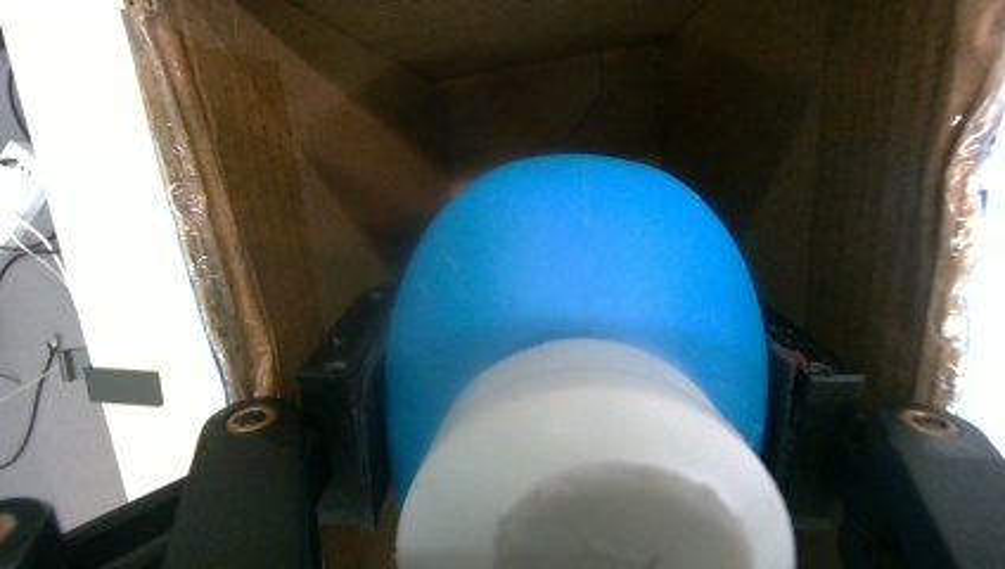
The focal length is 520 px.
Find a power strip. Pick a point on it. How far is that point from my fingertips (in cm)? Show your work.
Where the fingertips would meet: pixel (546, 319), depth ≈ 11.4 cm
Power strip: pixel (22, 195), depth ≈ 100.1 cm
Forward = object depth − fingertip depth = 100.1 − 11.4 = 88.7 cm
Right of the fingertips ≈ -95.1 cm
Down from the fingertips ≈ -18.4 cm
Total distance = √(forward² + right² + down²) = √(88.7² + (-95.1)² + (-18.4)²) = 131.3 cm
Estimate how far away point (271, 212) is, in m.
0.087
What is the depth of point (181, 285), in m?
0.278
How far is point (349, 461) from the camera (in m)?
0.071
